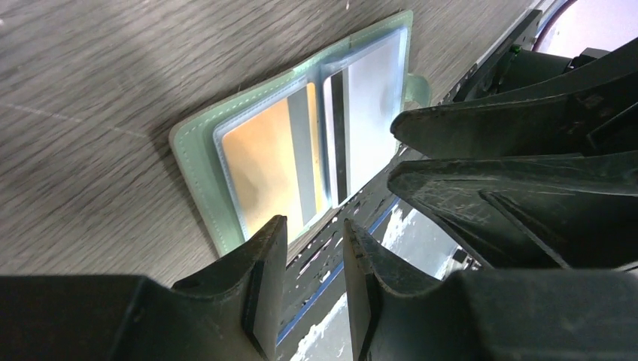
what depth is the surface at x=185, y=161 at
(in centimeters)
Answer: 11.5 centimeters or so.
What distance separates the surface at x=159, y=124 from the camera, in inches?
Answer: I'd say 4.3 inches.
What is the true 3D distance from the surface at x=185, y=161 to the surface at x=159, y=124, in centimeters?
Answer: Estimated: 1.5 centimeters.
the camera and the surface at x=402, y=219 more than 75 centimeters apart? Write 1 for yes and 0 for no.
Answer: 0
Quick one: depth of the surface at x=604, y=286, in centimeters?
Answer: Approximately 3.3 centimeters.
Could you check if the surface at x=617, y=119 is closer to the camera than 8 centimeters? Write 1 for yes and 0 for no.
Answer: 0
